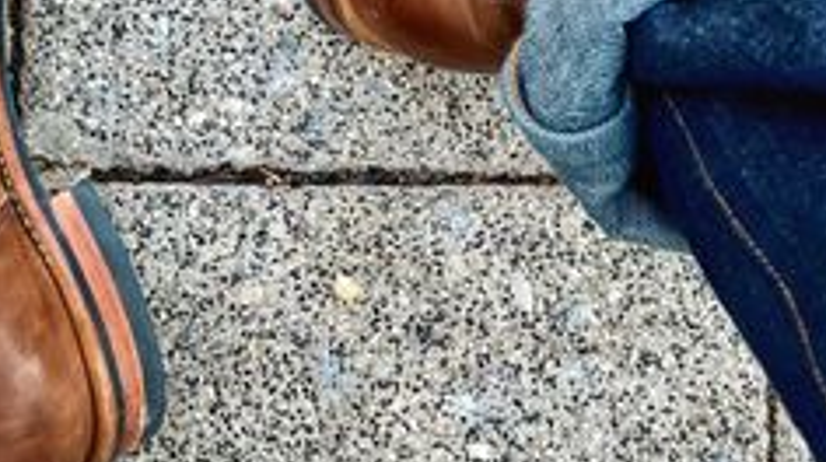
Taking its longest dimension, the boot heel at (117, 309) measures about 9.2 cm.
